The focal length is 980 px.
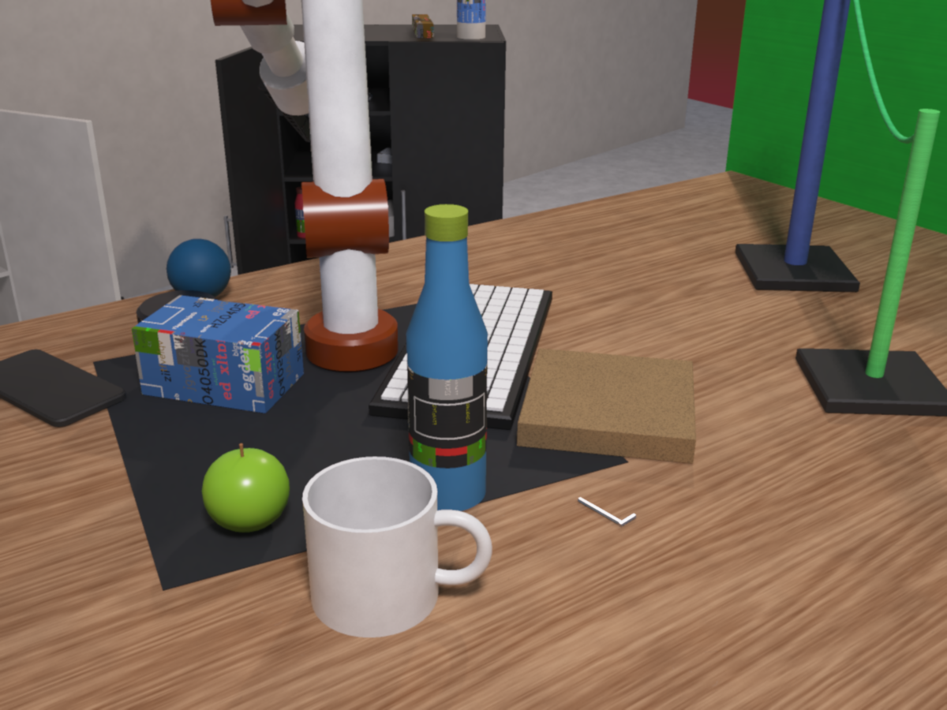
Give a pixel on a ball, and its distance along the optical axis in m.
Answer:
(199,267), 1.078 m

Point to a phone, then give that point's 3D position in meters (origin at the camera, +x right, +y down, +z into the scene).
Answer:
[54,388], at (-0.390, 0.031, 0.909)

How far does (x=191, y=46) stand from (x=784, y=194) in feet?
7.621

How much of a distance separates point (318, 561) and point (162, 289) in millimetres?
2950

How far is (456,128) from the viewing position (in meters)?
2.610

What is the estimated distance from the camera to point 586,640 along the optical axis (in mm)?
626

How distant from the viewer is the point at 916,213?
85.7cm

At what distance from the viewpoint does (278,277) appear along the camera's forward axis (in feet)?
3.906

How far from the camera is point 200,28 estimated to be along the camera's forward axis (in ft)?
10.512

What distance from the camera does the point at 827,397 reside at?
893 millimetres

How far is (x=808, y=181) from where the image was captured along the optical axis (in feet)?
3.779

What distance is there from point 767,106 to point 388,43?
1.247 meters

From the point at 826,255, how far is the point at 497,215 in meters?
1.561

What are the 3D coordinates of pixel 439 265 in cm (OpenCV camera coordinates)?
(-2.3, -6.2, 67.7)

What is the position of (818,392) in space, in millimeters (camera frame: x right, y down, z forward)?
(323, 35, 914)

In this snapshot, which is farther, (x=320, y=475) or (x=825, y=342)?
(x=825, y=342)

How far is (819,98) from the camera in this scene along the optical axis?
1.110 meters

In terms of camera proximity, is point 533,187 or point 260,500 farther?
point 533,187

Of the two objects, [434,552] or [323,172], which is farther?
[323,172]
